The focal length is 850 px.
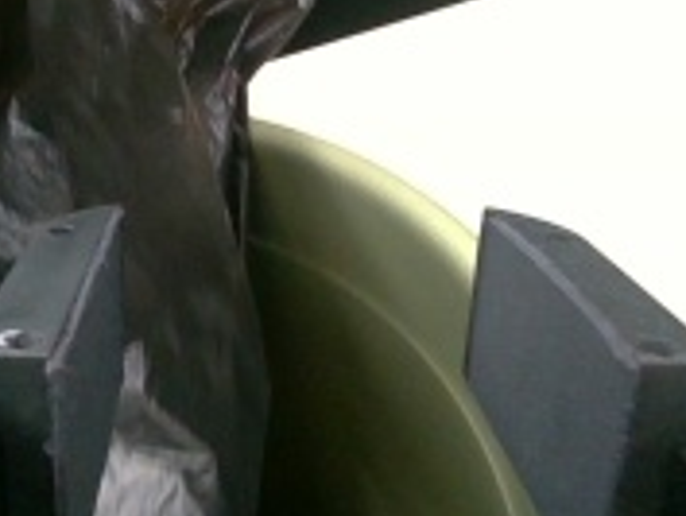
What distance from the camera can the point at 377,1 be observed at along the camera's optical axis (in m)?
1.30

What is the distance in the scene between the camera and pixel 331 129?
1.702 ft

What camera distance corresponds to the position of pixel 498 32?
1.908 feet

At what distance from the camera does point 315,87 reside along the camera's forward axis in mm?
558

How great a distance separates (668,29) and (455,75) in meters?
0.14

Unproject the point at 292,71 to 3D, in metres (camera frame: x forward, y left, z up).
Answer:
(0.575, 0.036, 0.128)

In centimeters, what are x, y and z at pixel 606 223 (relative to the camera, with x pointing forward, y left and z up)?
(44.1, -12.8, 1.8)

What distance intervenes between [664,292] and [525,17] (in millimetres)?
263

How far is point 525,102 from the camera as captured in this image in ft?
1.71

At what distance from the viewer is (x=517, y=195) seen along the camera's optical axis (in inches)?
18.11

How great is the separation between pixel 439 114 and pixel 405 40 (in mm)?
93

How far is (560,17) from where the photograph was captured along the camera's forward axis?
590 millimetres

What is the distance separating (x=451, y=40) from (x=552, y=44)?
0.212ft

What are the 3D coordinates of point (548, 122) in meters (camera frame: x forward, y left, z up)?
(0.504, -0.116, 0.079)

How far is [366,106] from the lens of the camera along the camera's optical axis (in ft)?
1.75

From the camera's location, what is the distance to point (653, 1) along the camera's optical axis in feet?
1.94
